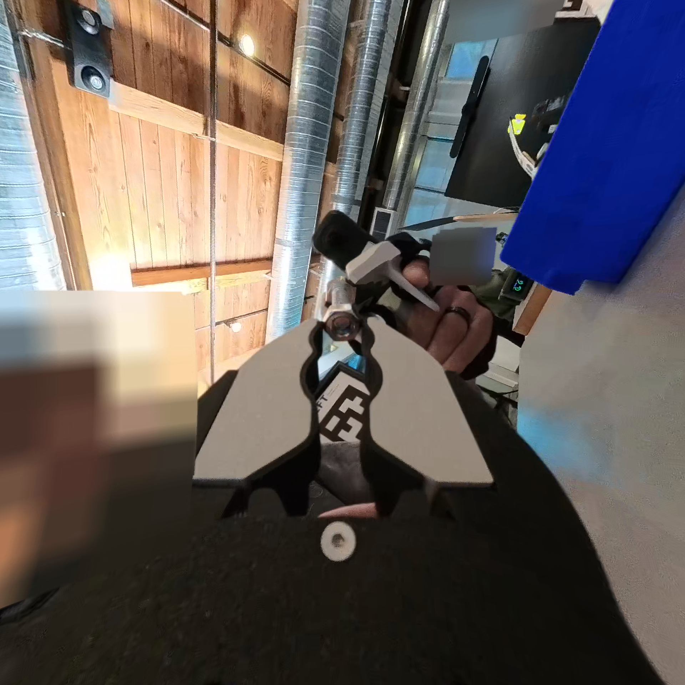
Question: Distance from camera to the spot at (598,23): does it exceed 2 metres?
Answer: yes

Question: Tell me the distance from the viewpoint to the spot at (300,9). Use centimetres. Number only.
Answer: 230.1

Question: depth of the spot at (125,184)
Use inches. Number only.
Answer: 85.5

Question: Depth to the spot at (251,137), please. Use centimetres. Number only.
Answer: 252.5

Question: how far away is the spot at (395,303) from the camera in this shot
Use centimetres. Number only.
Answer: 23.3

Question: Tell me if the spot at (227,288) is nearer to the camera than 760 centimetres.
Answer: yes

